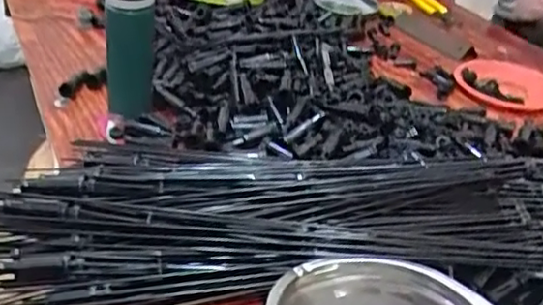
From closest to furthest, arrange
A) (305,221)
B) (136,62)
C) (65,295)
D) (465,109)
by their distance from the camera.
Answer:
(65,295), (305,221), (136,62), (465,109)

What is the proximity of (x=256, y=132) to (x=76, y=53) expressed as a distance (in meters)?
0.378

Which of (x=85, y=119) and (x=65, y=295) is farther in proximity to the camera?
(x=85, y=119)

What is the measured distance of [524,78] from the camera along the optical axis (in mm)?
1115

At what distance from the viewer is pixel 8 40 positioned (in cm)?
264.7

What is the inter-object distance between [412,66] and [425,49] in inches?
3.23

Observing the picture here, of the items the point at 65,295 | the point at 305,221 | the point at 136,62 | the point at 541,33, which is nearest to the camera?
the point at 65,295

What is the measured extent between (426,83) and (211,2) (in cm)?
42.5

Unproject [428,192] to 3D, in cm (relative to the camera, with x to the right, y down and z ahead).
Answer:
(15.9, 4.0, 65.7)

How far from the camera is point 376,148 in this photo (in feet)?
2.643

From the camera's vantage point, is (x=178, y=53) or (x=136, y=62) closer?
(x=136, y=62)

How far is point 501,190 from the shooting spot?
0.678m

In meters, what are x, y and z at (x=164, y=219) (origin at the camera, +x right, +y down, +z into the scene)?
(-0.103, 0.064, 0.605)

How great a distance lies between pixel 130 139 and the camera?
2.654 ft

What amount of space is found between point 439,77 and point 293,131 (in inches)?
15.06

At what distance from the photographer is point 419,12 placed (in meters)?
1.405

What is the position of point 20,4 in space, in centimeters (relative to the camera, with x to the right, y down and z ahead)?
(-49.8, -29.4, 123.5)

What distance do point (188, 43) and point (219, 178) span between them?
0.427 metres

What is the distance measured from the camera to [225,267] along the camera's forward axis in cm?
58.3

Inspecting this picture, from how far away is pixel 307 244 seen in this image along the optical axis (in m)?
0.600

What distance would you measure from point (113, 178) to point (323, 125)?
11.47 inches

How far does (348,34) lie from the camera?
119.5 cm
